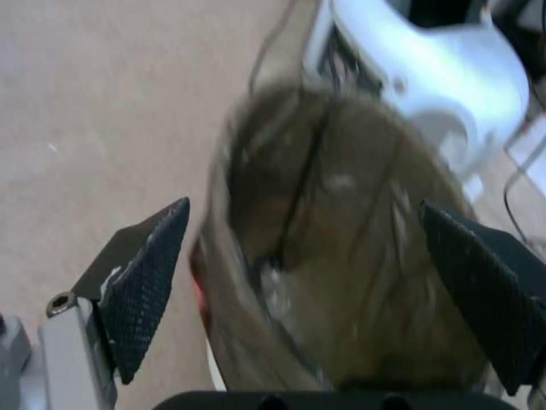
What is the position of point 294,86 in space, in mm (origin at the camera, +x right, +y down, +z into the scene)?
(20, -81, 251)

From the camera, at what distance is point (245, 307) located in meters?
0.15

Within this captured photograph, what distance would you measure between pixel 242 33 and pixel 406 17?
381 mm

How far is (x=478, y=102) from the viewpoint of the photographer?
487 mm

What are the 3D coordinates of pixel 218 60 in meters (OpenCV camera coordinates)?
(-0.121, -0.250, 0.630)

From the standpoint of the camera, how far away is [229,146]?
0.20 metres

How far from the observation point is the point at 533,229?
0.70 m

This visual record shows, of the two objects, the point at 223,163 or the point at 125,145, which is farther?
the point at 125,145

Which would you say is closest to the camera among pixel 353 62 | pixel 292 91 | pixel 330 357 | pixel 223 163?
pixel 223 163

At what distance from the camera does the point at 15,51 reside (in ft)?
1.50

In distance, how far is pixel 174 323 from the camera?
0.36 metres

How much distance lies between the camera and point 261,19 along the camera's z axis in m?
0.77

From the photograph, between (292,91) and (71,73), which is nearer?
(292,91)

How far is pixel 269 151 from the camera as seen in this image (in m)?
0.29

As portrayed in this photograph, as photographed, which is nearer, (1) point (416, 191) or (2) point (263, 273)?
(1) point (416, 191)

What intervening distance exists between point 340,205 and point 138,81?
0.41 m

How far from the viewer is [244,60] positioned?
661 mm

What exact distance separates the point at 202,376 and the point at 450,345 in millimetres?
271

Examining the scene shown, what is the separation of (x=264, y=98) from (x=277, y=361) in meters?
0.16

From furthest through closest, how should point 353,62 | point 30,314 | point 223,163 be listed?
point 353,62, point 30,314, point 223,163

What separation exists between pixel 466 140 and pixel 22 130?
0.74 metres

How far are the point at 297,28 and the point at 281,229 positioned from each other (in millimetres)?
597

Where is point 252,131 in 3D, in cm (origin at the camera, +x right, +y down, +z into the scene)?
(-1.7, -5.0, 24.5)
